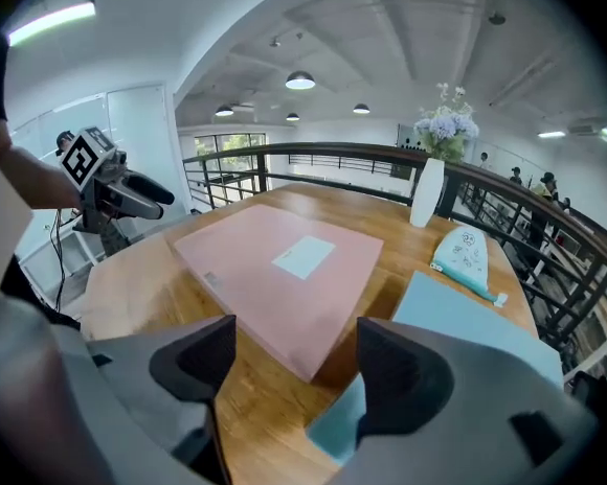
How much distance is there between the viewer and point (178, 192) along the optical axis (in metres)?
2.26

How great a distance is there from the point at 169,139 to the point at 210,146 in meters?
4.04

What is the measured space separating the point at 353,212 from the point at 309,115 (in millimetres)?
7555

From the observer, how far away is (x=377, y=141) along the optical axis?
5.44 m

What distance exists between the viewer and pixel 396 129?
16.119 feet

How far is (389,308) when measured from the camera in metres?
0.22

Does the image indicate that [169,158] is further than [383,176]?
No

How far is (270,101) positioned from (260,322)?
703.2 centimetres

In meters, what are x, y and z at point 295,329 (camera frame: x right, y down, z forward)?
(-0.007, 0.083, 0.139)

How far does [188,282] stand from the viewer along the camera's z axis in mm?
249

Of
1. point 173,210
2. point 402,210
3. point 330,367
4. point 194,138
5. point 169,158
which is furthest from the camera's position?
point 194,138

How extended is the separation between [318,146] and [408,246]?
0.75 meters

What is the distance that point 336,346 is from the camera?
176 millimetres

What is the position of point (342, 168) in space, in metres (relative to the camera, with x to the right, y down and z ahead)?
(1.743, -3.231, 6.480)

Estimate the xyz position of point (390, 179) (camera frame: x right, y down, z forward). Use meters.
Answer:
(3.415, -2.446, 5.503)

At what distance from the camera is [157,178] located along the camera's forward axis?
6.153 feet

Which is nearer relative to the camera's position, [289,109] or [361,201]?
[361,201]

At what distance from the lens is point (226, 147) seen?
5.48 m

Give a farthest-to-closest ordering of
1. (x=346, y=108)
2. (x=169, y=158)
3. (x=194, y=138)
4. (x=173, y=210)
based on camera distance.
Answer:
(x=346, y=108) > (x=194, y=138) > (x=173, y=210) > (x=169, y=158)

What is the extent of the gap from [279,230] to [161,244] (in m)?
0.36

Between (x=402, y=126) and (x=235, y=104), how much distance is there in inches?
253.11

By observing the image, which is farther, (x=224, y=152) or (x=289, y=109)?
(x=289, y=109)

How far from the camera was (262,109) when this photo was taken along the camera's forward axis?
4573 mm
